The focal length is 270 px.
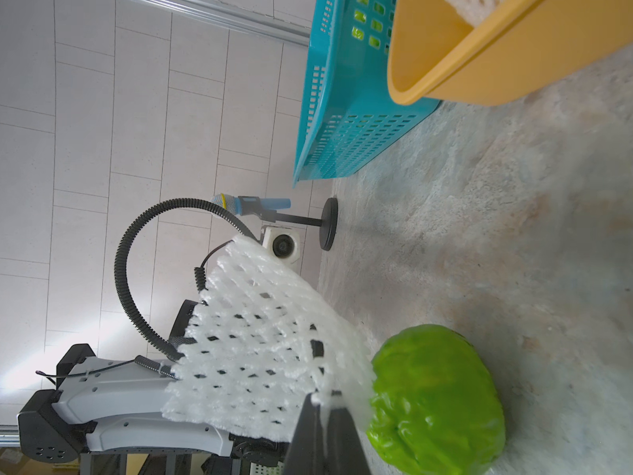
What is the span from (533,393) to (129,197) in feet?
2.763

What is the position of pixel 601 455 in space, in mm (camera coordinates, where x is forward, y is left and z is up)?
(91, -106, -75)

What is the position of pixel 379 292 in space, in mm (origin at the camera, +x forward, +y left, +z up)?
(307, -75, -61)

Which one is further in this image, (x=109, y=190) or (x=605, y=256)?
(x=109, y=190)

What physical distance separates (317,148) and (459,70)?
189mm

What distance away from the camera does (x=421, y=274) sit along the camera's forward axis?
0.227 m

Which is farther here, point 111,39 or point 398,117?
point 111,39

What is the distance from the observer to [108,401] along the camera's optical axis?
0.329m

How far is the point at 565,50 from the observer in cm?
9.9

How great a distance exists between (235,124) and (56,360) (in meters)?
0.758

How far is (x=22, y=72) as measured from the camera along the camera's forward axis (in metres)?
0.658

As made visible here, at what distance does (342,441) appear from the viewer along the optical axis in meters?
0.066

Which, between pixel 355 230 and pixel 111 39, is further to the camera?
pixel 111 39

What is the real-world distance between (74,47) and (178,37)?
0.233 metres

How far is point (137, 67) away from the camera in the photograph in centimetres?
68.1

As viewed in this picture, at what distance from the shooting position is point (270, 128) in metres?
0.726

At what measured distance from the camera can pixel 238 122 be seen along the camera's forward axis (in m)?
0.717
